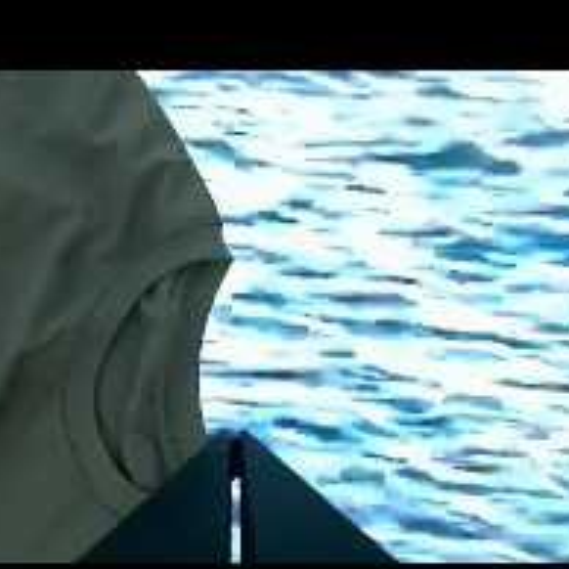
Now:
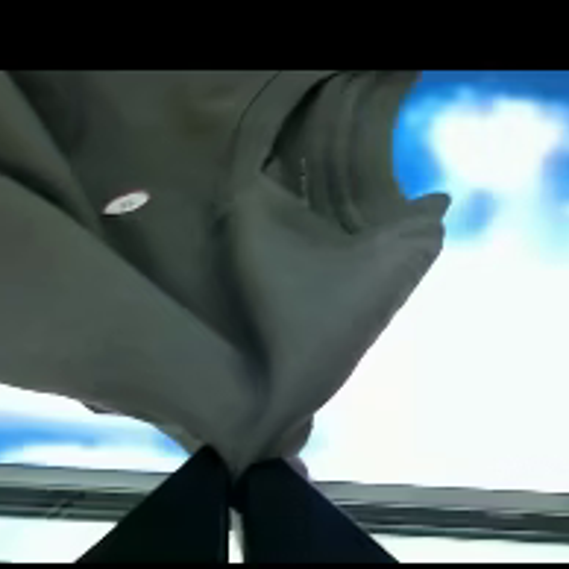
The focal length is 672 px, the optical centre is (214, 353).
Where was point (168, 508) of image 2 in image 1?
on the gripper
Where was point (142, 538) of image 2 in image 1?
on the gripper
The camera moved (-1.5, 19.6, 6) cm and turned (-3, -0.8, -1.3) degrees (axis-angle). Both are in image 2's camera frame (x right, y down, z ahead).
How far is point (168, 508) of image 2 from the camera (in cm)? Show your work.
In image 1: it moves with the camera, so can't triangulate
Estimated depth ≈ 14.0 cm
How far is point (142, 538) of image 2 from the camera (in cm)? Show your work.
In image 1: it moves with the camera, so can't triangulate
Estimated depth ≈ 12.8 cm
